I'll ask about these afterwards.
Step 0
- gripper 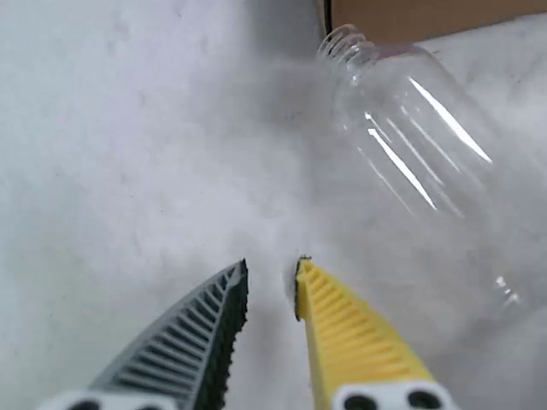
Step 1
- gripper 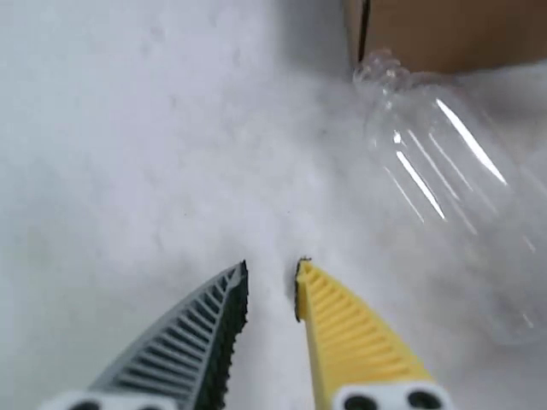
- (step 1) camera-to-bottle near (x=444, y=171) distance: 6.3 inches
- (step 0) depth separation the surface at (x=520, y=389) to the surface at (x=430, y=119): 1.1 inches
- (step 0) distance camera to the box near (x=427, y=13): 5.8 inches
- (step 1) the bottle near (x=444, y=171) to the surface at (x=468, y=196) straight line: 0.5 inches
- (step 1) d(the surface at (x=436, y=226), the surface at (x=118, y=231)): 5.4 inches
